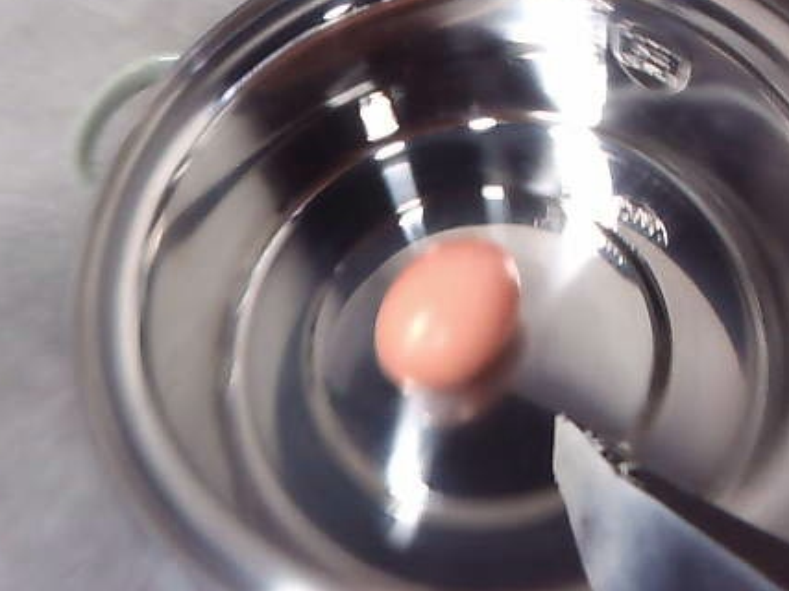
To grasp the egg located at x=449, y=318, the gripper must open about 4.8 centimeters.
As the crow flies, the steamer located at x=213, y=279 to the egg located at x=449, y=318 is 8.6 centimeters.
